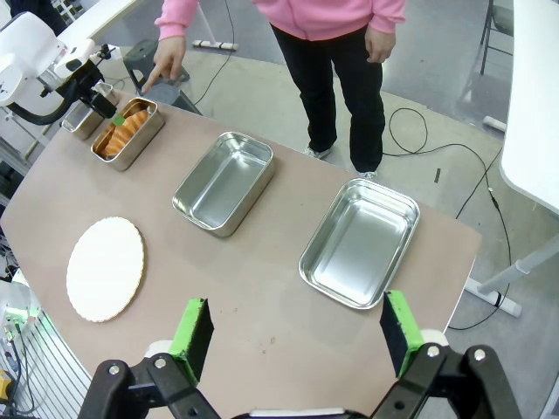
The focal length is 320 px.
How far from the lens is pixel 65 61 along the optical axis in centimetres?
42.9

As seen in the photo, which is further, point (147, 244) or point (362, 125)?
point (362, 125)

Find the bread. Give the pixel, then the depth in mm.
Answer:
[122,129], 713 mm

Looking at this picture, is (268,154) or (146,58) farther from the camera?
(146,58)

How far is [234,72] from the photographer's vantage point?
7.074 ft

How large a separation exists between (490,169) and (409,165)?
0.463 meters

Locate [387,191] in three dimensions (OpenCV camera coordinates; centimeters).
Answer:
(16.6, -3.7, 46.9)

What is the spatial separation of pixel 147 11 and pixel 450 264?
4.173m

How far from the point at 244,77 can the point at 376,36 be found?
1639 mm

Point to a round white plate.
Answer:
(105, 265)

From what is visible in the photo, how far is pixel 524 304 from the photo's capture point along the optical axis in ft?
3.533

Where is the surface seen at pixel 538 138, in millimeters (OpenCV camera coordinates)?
(558, -167, 502)

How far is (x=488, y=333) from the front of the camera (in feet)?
3.539

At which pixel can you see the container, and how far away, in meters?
[141,143], 0.683 meters

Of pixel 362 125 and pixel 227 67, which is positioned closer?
pixel 362 125

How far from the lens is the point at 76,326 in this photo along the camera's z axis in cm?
54.2

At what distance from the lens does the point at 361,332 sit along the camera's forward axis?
17.15 inches

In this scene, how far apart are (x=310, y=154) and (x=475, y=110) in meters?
1.076

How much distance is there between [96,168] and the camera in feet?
2.367

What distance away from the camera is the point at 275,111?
1.887 metres
